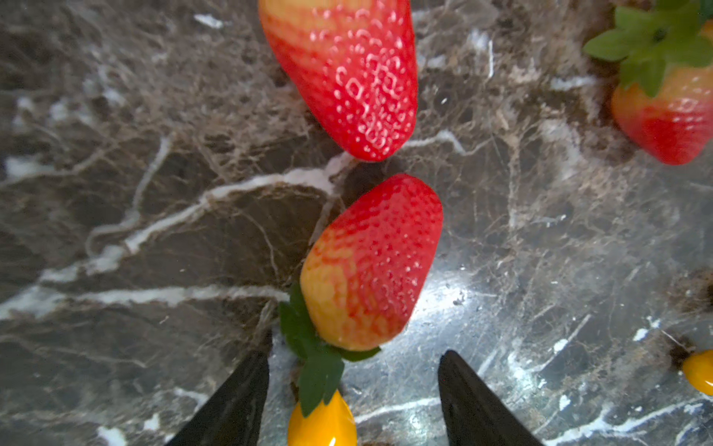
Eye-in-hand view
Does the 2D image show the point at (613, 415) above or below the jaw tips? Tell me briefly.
The point at (613, 415) appears below the jaw tips in the 2D image.

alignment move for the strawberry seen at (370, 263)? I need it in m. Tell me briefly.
You'd go 0.006 m right and 0.045 m up.

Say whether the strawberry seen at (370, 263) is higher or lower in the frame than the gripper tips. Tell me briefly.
In the frame, the strawberry seen at (370, 263) appears higher than the gripper tips.

